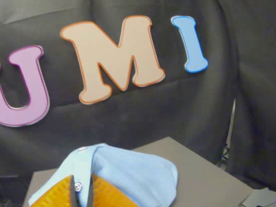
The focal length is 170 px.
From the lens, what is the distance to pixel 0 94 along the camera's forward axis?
1.220 ft

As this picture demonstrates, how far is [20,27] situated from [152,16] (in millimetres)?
456

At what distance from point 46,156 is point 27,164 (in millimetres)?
85

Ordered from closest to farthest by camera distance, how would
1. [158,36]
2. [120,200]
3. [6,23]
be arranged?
[120,200], [6,23], [158,36]

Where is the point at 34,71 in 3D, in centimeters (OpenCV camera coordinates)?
(-29.3, -11.2, 40.6)

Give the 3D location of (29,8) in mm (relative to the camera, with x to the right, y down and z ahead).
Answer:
(-310, -364, 362)

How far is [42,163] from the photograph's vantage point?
1.527 feet

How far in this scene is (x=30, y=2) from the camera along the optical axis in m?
0.359

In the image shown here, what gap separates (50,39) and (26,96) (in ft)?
0.705

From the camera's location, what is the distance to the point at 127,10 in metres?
0.499

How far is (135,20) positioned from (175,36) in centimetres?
17.2

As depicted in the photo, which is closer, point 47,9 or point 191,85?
point 47,9

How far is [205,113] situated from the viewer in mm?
710

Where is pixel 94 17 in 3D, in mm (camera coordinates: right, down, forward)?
(-116, -318, 454)

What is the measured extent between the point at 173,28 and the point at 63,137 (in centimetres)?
60.9

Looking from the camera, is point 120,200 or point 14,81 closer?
point 120,200

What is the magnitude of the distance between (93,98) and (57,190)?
1.382 ft

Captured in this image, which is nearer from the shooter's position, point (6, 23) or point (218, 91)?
point (6, 23)

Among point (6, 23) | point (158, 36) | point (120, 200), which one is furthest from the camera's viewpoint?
point (158, 36)

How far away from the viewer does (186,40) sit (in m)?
0.614

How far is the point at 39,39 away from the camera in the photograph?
39.4 cm

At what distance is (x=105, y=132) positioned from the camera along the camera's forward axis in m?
0.530

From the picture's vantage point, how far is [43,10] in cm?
38.3
